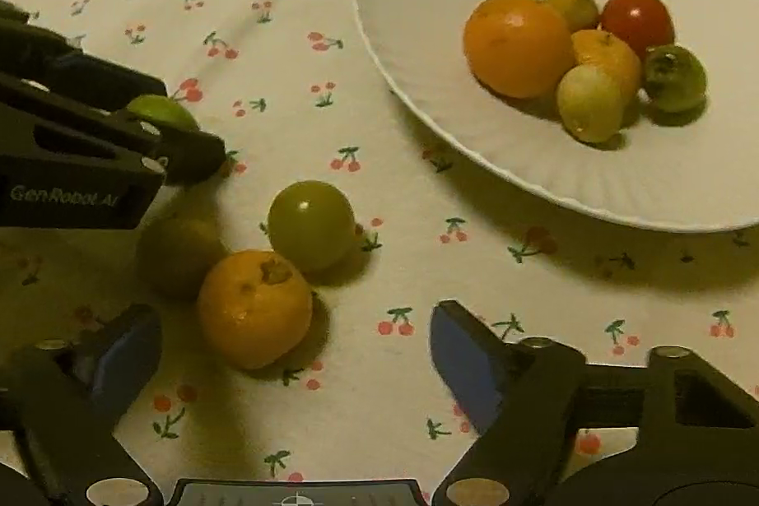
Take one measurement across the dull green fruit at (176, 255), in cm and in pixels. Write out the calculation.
Physical size ≈ 2.7 cm
Edges: (153, 289), (201, 219)
Apparent size = √((201 - 153)² + (289 - 219)²) = 85 px
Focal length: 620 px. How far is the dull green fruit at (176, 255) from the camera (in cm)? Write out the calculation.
Depth = focal length × physical size / apparent size = 620 × 2.7 / 85 = 19.7 cm
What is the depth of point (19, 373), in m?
0.080
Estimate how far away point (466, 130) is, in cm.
19.0
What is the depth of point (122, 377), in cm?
10.1
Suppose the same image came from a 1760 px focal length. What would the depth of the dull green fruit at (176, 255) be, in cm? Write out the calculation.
Depth = focal length × physical size / apparent size = 1760 × 2.7 / 85 = 55.9 cm
